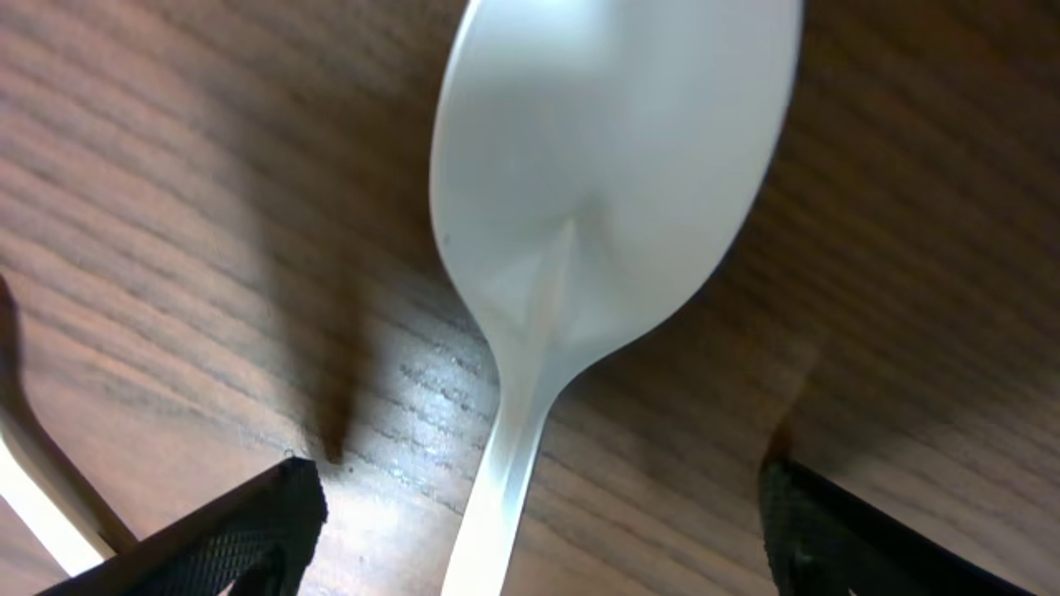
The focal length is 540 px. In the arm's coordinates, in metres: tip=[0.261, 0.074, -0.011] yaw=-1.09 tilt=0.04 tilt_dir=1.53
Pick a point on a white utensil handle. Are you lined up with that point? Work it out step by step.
White utensil handle: pixel (481, 557)
Going straight down, the gripper lands at: (530, 474)
Error right in the picture ≈ -0.010 m
Error up in the picture ≈ -0.023 m
Picture right, in the arm's axes = (cos(yaw), sin(yaw)) = (cos(-1.09), sin(-1.09)) = (0.462, -0.887)
Picture up, in the arm's axes = (-sin(yaw), cos(yaw)) = (0.887, 0.462)
Move = error right · picture right + error up · picture up = -0.010 · (0.462, -0.887) + (-0.023) · (0.887, 0.462) = (-0.025, -0.002) m
New position = tip + move = (0.261, 0.074) + (-0.025, -0.002) = (0.236, 0.072) m
Length of the move = √((-0.025)² + (-0.002)²) = 0.025 m
Lined up (within 0.02 m)? 0.025 ≥ 0.02, so no
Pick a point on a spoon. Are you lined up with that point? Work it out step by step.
Spoon: pixel (613, 105)
Going straight down, the gripper lands at: (530, 474)
Error right in the picture ≈ 0.010 m
Error up in the picture ≈ 0.065 m
Picture right, in the arm's axes = (cos(yaw), sin(yaw)) = (cos(-1.09), sin(-1.09)) = (0.462, -0.887)
Picture up, in the arm's axes = (-sin(yaw), cos(yaw)) = (0.887, 0.462)
Move = error right · picture right + error up · picture up = 0.010 · (0.462, -0.887) + 0.065 · (0.887, 0.462) = (0.062, 0.021) m
New position = tip + move = (0.261, 0.074) + (0.062, 0.021) = (0.323, 0.095) m
Length of the move = √(0.062² + 0.021²) = 0.065 m
Lined up (within 0.02 m)? 0.065 ≥ 0.02, so no
